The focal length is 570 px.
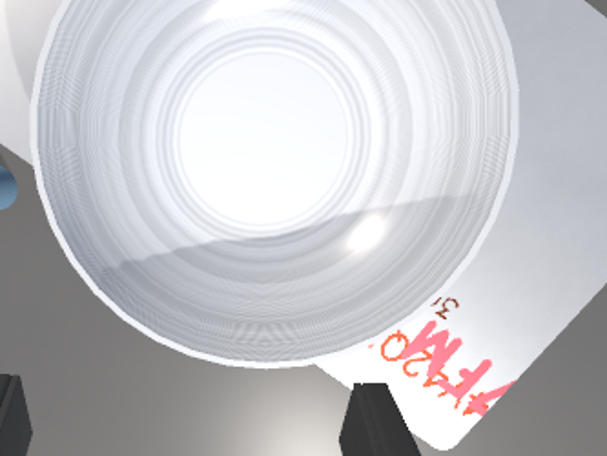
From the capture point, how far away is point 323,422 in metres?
0.312

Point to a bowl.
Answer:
[274,117]

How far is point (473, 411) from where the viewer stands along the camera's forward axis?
32.0cm

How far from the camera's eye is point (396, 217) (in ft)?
0.919

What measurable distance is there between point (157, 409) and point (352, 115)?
186 mm

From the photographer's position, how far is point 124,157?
0.266m

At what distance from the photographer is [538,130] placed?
0.301 metres

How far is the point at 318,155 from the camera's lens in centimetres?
28.7

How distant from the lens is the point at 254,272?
11.14 inches

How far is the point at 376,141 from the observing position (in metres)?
0.286

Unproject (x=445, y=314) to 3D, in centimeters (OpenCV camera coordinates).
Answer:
(7.2, 4.6, 31.0)

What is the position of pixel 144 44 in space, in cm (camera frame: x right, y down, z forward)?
(-7.3, -8.4, 25.7)
